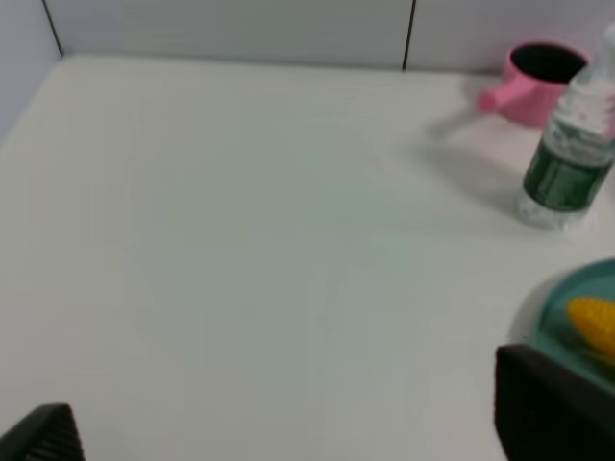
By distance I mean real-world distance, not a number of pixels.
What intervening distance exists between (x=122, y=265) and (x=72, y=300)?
0.163ft

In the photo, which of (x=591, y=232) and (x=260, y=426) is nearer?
(x=260, y=426)

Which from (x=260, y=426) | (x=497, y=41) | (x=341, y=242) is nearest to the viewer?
(x=260, y=426)

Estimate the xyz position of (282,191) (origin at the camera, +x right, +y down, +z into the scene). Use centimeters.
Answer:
(-3.0, -4.3, 58.4)

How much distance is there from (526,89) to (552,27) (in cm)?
11.8

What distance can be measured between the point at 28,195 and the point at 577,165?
50.0cm

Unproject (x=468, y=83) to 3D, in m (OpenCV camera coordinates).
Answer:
(0.195, -0.189, 0.733)

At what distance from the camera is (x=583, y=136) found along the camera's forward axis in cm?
47.7

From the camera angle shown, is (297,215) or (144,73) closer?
(297,215)

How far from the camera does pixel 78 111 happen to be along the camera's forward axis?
0.66 m

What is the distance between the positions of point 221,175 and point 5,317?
0.23 m

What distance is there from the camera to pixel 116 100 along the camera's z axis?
67.8 cm

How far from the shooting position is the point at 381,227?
1.822 ft

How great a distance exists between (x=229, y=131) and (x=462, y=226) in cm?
27.4

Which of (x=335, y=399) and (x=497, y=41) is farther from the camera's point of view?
(x=497, y=41)

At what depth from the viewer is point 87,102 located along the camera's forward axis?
67.2 centimetres

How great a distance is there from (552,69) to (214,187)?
409 mm

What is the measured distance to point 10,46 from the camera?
0.64 metres

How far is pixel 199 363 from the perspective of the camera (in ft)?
1.47

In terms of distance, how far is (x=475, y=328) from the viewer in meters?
0.48

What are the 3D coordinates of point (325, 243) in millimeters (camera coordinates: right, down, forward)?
(12, 9, 538)

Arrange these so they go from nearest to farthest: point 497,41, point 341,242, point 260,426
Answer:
point 260,426, point 341,242, point 497,41

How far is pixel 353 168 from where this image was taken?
61.3cm
